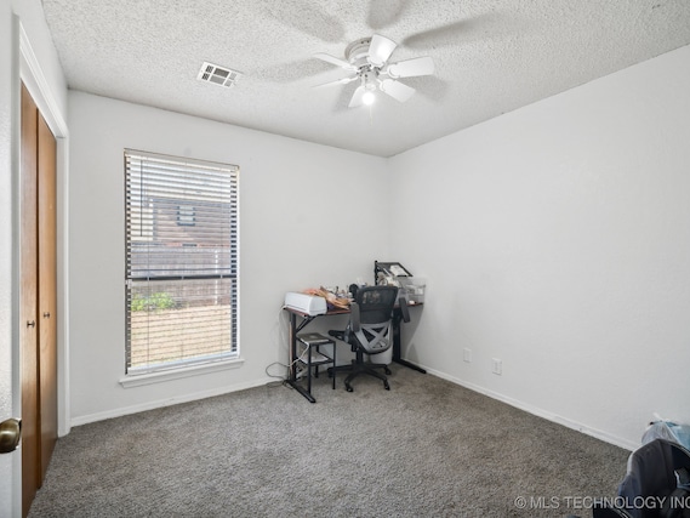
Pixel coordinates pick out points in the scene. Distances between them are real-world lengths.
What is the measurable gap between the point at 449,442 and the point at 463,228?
196cm

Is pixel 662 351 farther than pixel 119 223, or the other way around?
pixel 119 223

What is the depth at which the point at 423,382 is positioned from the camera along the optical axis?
140 inches

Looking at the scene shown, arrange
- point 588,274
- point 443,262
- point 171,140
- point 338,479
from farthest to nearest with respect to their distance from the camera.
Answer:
point 443,262, point 171,140, point 588,274, point 338,479

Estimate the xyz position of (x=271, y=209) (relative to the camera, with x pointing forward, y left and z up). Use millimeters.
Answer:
(3546, 758, 511)

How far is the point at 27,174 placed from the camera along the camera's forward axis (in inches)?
66.6

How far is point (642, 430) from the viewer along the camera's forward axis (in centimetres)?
226

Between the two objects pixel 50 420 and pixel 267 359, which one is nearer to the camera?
pixel 50 420

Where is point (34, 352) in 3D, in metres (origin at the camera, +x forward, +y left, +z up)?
(1.84, 1.65, -0.50)

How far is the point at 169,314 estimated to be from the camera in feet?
10.0

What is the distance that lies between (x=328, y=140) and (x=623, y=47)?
2.51 meters

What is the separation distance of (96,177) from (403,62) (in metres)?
2.45

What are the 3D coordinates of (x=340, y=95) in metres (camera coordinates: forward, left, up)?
(2.72, 0.04, 1.29)

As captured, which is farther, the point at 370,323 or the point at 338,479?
the point at 370,323

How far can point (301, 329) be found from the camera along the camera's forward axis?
3.60m

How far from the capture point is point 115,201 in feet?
9.16

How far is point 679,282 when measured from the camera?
2109mm

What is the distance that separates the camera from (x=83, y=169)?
8.77ft

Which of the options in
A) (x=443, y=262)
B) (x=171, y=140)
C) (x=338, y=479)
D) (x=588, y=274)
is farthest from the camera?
(x=443, y=262)

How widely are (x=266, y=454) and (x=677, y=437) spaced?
2444mm

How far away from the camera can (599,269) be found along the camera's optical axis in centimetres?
247

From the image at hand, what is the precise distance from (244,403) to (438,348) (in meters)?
2.06

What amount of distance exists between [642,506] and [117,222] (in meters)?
3.46
